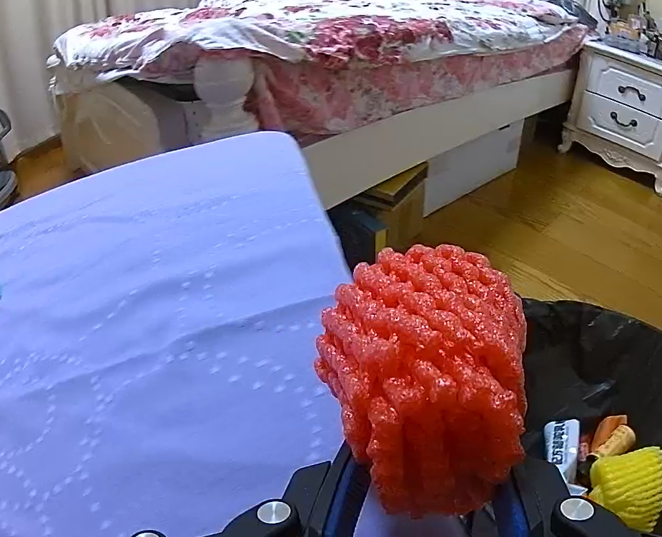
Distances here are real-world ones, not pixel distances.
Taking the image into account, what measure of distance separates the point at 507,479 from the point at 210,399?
0.12 metres

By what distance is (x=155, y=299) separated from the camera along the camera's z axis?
0.22 m

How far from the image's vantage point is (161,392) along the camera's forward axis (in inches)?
6.77

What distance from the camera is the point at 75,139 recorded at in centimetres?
174.3

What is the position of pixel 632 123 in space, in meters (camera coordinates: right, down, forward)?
(1.185, -0.648, 1.422)

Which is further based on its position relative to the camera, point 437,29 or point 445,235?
point 445,235

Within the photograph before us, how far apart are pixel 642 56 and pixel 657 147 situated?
0.41 m

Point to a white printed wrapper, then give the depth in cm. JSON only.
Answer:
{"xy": [560, 440], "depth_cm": 31.7}

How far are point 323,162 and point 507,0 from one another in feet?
4.04

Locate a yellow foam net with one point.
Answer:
[632,483]

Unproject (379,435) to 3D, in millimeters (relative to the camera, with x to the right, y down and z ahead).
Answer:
(9, 32, 79)

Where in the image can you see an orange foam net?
[422, 383]

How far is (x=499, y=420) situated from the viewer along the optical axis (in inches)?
2.96

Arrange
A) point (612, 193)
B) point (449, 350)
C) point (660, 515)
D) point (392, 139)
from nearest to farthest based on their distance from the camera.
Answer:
1. point (449, 350)
2. point (660, 515)
3. point (392, 139)
4. point (612, 193)

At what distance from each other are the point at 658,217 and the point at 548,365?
1449 mm

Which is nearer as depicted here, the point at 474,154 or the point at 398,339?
the point at 398,339

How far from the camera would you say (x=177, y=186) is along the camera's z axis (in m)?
0.32

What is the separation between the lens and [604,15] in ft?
5.03

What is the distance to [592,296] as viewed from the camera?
1017mm

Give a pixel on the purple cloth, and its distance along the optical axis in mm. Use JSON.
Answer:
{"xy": [101, 340], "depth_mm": 200}

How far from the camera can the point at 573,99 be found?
1.60 m
